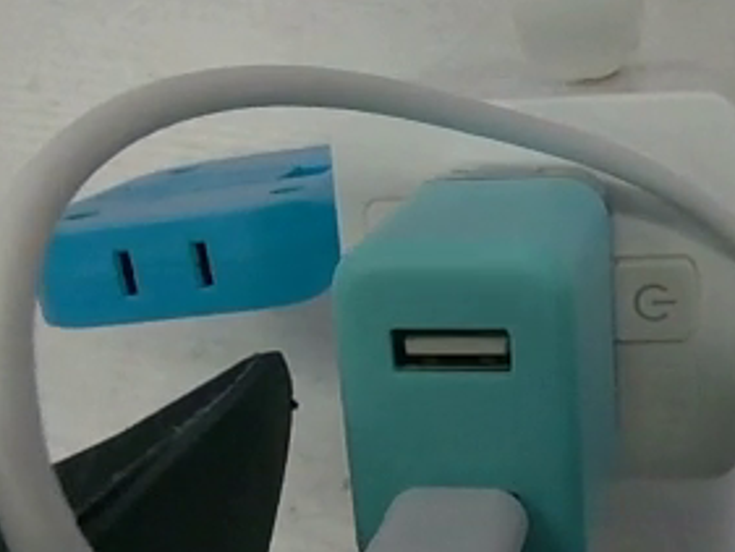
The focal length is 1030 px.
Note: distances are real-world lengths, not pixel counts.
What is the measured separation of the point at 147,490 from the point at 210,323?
13.7 cm

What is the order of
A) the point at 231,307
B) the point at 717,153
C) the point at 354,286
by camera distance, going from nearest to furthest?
the point at 354,286, the point at 717,153, the point at 231,307

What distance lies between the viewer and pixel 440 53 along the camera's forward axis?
9.11 inches

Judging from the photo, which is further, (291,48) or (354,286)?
(291,48)

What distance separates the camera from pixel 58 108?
25.6 cm

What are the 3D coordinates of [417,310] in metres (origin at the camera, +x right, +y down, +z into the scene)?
(0.005, 0.003, 0.107)

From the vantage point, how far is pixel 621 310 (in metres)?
0.14

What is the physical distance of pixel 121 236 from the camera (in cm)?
16.5

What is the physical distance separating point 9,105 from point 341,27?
8.2 centimetres

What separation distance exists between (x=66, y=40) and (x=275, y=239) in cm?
12.1

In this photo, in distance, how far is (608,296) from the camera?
0.13 meters

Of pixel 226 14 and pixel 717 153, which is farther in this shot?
pixel 226 14

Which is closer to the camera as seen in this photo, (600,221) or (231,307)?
(600,221)

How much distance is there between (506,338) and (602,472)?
0.03 meters

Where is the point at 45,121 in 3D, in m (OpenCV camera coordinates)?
(-0.074, -0.036, 0.256)

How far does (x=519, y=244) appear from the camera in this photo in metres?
0.11

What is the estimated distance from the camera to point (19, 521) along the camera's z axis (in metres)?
0.08

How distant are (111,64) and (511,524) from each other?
182 mm

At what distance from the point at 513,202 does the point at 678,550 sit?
0.246 feet

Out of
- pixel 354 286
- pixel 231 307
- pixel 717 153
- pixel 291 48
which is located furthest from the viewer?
pixel 291 48

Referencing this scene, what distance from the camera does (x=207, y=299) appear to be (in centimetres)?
16.5

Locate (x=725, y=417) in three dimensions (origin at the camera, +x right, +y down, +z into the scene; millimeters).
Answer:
(52, 21, 145)

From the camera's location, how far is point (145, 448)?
113mm
